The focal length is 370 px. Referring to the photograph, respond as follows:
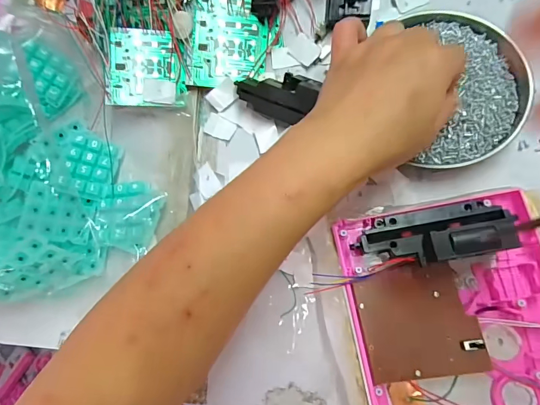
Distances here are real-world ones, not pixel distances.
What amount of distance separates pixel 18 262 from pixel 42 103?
0.531 feet

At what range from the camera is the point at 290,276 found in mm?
314

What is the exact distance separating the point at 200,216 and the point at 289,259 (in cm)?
12.2

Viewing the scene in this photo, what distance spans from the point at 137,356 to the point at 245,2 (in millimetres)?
314

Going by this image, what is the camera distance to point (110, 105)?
325 mm

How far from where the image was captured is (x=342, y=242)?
28.3cm

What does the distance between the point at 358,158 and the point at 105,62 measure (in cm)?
25.0

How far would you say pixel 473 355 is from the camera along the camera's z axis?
25.2 centimetres

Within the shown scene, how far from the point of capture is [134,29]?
0.340 metres

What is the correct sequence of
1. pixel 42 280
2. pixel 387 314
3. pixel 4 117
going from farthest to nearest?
pixel 4 117 → pixel 42 280 → pixel 387 314

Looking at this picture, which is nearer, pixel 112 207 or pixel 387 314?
pixel 387 314

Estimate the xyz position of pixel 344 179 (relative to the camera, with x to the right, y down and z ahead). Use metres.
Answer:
(0.042, -0.013, 0.215)

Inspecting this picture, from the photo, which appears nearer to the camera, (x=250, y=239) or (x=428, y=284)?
(x=250, y=239)

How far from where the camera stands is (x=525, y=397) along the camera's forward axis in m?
0.254

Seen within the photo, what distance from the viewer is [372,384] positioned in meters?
0.257

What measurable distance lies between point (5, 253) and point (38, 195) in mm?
63

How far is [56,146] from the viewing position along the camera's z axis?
1.060ft

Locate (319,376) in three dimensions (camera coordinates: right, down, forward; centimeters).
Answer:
(3.9, 14.0, 30.1)

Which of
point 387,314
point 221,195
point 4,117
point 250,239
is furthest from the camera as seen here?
point 4,117

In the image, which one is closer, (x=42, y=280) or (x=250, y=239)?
(x=250, y=239)

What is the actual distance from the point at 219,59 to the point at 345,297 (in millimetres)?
239

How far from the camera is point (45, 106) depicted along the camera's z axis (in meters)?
0.350

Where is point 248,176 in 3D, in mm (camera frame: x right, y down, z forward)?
(-14, -16, 225)
